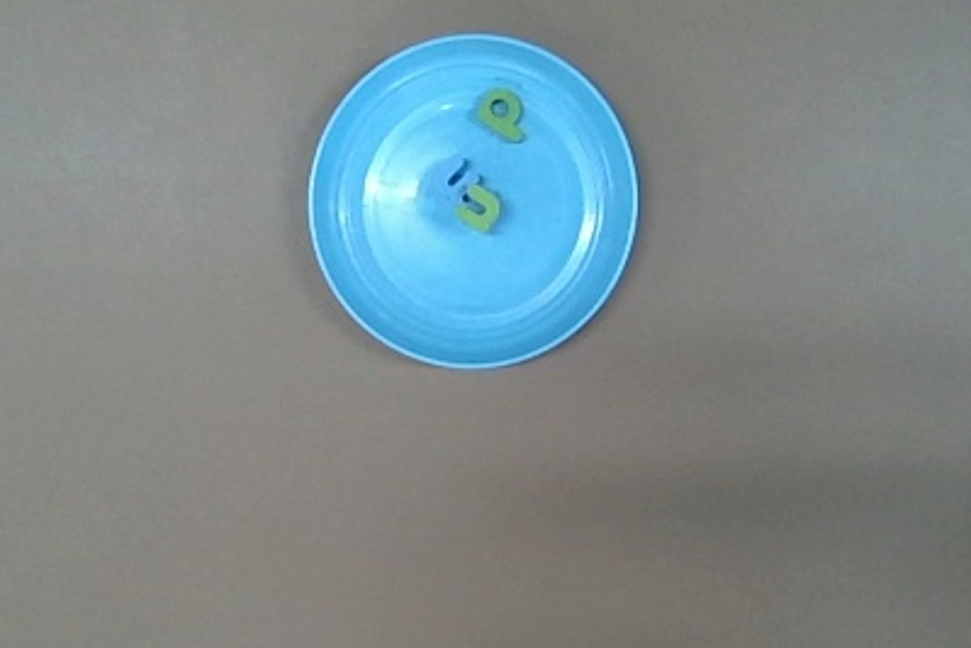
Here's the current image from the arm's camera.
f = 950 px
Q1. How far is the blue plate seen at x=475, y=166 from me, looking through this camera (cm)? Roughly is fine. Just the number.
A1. 59

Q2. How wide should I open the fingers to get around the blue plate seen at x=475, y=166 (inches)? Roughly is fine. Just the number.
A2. 8

